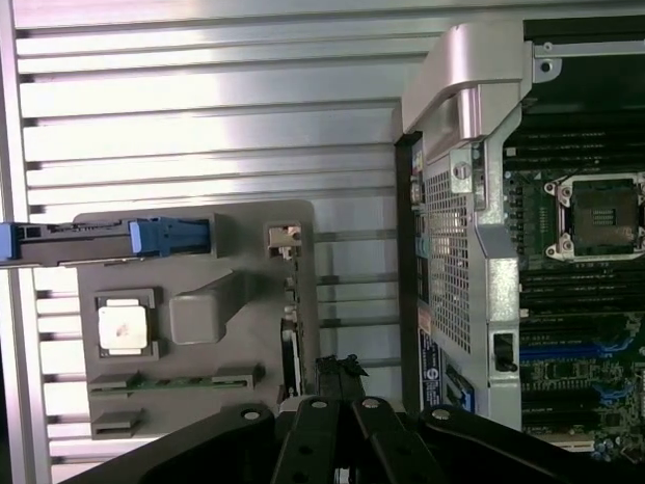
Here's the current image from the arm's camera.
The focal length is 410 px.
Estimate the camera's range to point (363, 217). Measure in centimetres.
37.6 centimetres or so.
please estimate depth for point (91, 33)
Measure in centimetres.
Estimated at 37.2 centimetres.
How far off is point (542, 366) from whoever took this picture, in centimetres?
Roughly 36.1 centimetres.
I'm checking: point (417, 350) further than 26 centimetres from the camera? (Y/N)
Y.
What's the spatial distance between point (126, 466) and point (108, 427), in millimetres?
They're about 333 millimetres apart.
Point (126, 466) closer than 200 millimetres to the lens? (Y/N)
Y.
